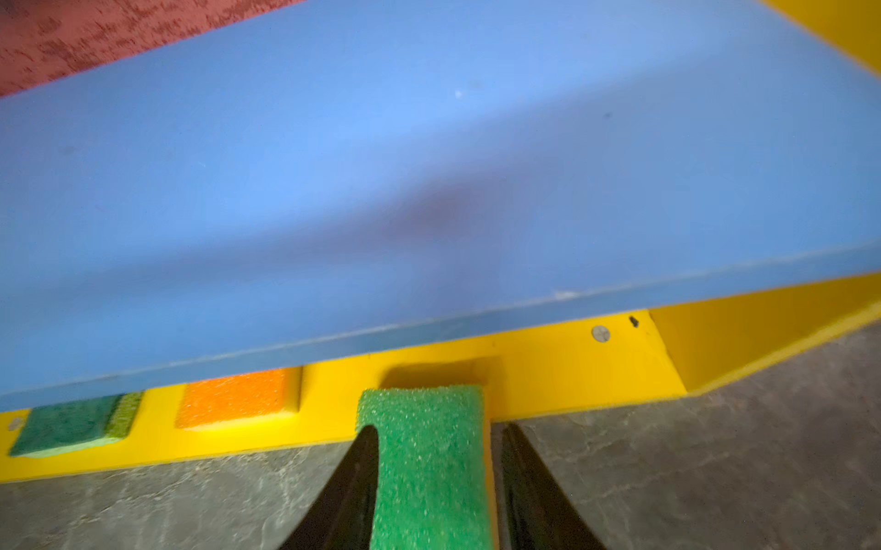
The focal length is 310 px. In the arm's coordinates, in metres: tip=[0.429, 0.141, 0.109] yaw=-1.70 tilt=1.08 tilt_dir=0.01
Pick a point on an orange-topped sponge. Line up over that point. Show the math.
Orange-topped sponge: at (240, 399)
Going straight down, the gripper lands at: (465, 460)
Offset right in the image ≈ -0.133 m
Offset up in the image ≈ 0.032 m
Image right, in the arm's axes = (cos(yaw), sin(yaw)) = (cos(-1.70), sin(-1.70)) = (-0.129, -0.992)
Image up, in the arm's axes = (-sin(yaw), cos(yaw)) = (0.992, -0.129)
Move = offset right × image right + offset up × image up = -0.133 × (-0.129, -0.992) + 0.032 × (0.992, -0.129) = (0.049, 0.128) m
Target = tip + move = (0.429, 0.141) + (0.049, 0.128) = (0.478, 0.269) m
Length of the move = √(0.049² + 0.128²) = 0.137 m
Lined up before moving (within 0.02 m)? 0.137 ≥ 0.02, so no
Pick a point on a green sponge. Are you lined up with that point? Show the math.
Green sponge: at (432, 503)
Going straight down, the gripper lands at: (465, 460)
Offset right in the image ≈ -0.016 m
Offset up in the image ≈ -0.015 m
Image right, in the arm's axes = (cos(yaw), sin(yaw)) = (cos(-1.70), sin(-1.70)) = (-0.129, -0.992)
Image up, in the arm's axes = (-sin(yaw), cos(yaw)) = (0.992, -0.129)
Move = offset right × image right + offset up × image up = -0.016 × (-0.129, -0.992) + (-0.015) × (0.992, -0.129) = (-0.013, 0.018) m
Target = tip + move = (0.429, 0.141) + (-0.013, 0.018) = (0.416, 0.159) m
Length of the move = √((-0.013)² + 0.018²) = 0.022 m
Lined up (within 0.02 m)? 0.022 ≥ 0.02, so no
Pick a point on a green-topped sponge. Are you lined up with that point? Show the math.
Green-topped sponge: at (87, 428)
Going straight down, the gripper lands at: (465, 460)
Offset right in the image ≈ -0.241 m
Offset up in the image ≈ 0.020 m
Image right, in the arm's axes = (cos(yaw), sin(yaw)) = (cos(-1.70), sin(-1.70)) = (-0.129, -0.992)
Image up, in the arm's axes = (-sin(yaw), cos(yaw)) = (0.992, -0.129)
Move = offset right × image right + offset up × image up = -0.241 × (-0.129, -0.992) + 0.020 × (0.992, -0.129) = (0.051, 0.236) m
Target = tip + move = (0.429, 0.141) + (0.051, 0.236) = (0.480, 0.377) m
Length of the move = √(0.051² + 0.236²) = 0.241 m
Lined up (within 0.02 m)? 0.241 ≥ 0.02, so no
